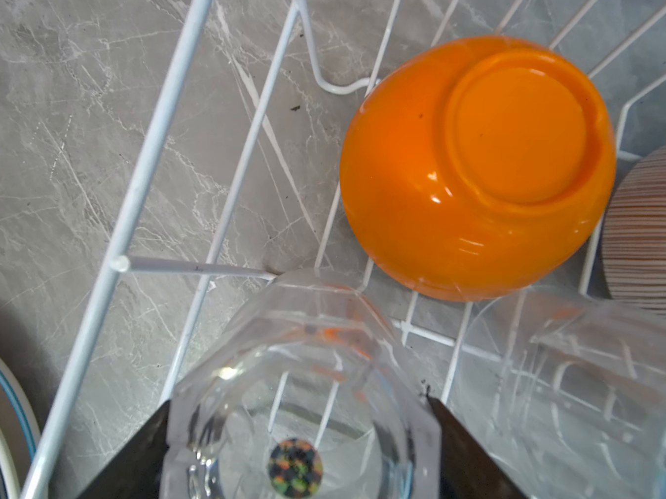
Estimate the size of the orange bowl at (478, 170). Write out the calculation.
True span ≈ 9.7 cm
Edge pixels: (408, 62), (548, 272)
Apparent span = sqrt((548 - 408)^2 + (272 - 62)^2) = 252 px
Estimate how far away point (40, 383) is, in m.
0.195
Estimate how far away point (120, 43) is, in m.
0.213
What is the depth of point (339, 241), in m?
0.195
